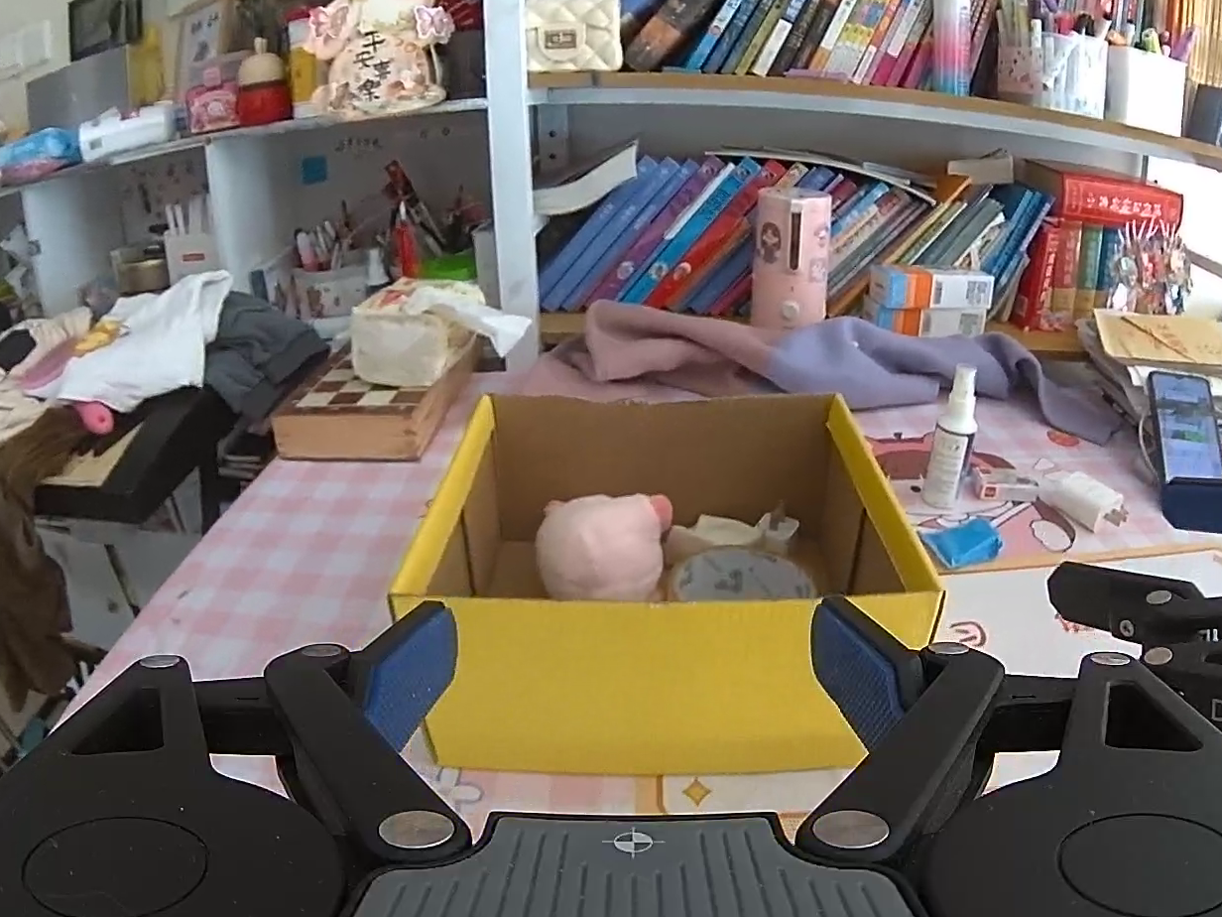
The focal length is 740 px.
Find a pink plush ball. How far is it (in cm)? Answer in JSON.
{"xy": [597, 548], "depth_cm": 40.9}
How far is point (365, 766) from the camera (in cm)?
6.8
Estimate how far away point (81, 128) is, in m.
0.766
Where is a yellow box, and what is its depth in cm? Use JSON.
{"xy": [559, 687], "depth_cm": 31.3}
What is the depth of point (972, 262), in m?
0.834
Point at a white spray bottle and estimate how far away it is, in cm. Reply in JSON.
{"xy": [956, 427], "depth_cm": 53.7}
